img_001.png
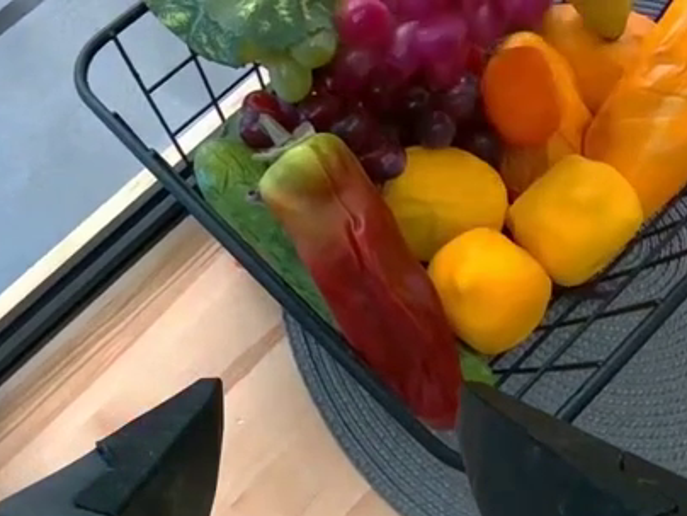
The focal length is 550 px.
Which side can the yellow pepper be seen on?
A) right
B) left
A
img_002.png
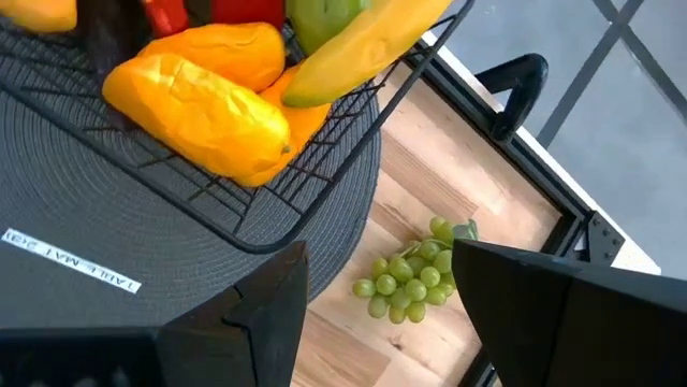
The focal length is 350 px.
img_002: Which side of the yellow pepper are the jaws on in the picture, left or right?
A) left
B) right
B
